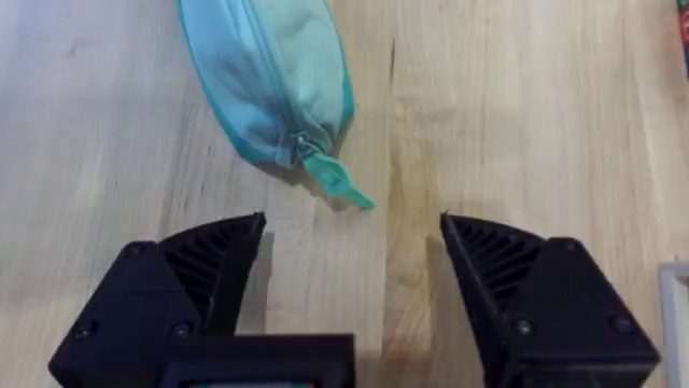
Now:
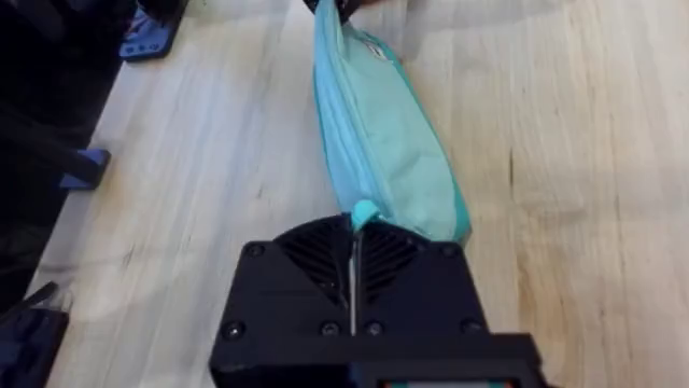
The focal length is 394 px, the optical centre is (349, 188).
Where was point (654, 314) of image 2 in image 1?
[501, 206]
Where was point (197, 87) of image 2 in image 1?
out of view
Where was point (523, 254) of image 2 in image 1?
[397, 148]
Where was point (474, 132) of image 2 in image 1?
[357, 12]
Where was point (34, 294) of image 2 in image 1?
out of view
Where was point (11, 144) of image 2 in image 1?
out of view
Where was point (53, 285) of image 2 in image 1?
out of view
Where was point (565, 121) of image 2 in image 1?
[447, 17]
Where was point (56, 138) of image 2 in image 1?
out of view
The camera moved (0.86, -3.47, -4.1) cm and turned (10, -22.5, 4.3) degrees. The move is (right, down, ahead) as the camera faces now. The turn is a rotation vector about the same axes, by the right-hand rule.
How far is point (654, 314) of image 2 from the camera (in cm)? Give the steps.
Match in image 1: (501, 206)
Lens distortion: small
With the camera's turn undone = (501, 206) rotated by (-10, 22.5, -4.3) degrees = (737, 270)
Parallax in x = 737 - 654 = 83 px
Pixels from centre = 737 - 349 = 388 px
Depth = (focal length · move right - pixels from centre · move ahead) / parallax = (394 · 0.86 - 388 · (-4.1)) / 83 = (338.84 - (-1590.8)) / 83 = 1929.64 / 83 = 23.2 cm
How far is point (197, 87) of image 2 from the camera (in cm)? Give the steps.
Match in image 1: out of view, so can't triangulate
Depth by eye ≈ 43.4 cm
